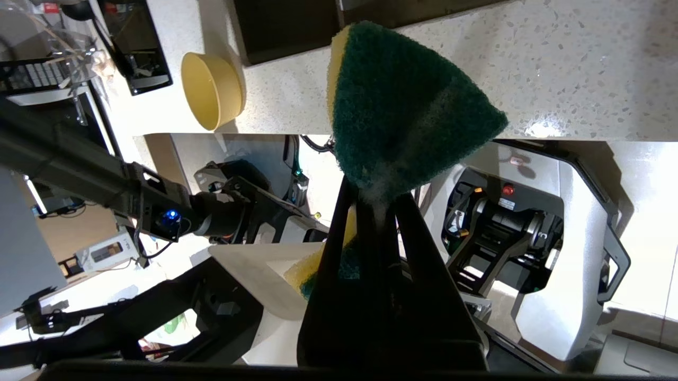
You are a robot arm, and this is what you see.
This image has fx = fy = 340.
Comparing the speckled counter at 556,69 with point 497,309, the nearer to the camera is the speckled counter at 556,69.
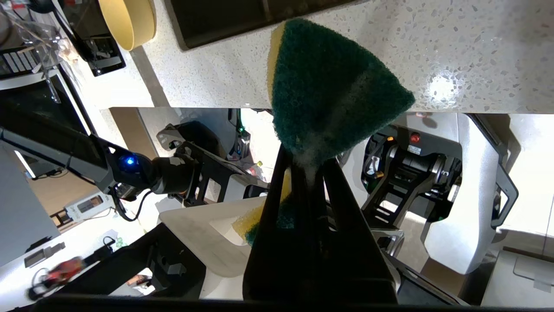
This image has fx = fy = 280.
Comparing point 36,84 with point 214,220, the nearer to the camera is point 214,220.
